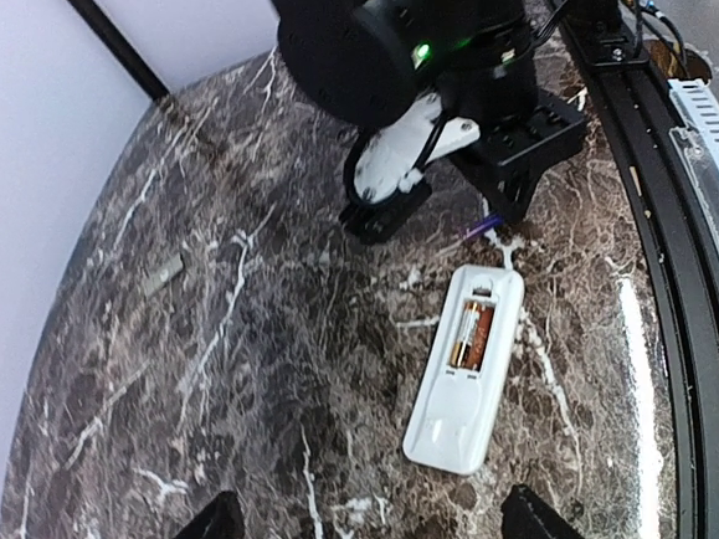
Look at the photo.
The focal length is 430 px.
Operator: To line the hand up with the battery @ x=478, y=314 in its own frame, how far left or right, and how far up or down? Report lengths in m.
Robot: 0.068 m to the right, then 0.035 m down
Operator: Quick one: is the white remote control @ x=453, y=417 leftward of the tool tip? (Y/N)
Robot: N
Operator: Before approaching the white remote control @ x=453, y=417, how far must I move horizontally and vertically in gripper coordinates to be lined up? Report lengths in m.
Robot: 0.047 m to the right, then 0.075 m down
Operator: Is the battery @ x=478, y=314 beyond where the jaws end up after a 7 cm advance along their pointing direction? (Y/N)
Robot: Y
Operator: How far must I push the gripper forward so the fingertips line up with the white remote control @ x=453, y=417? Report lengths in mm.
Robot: 118 mm
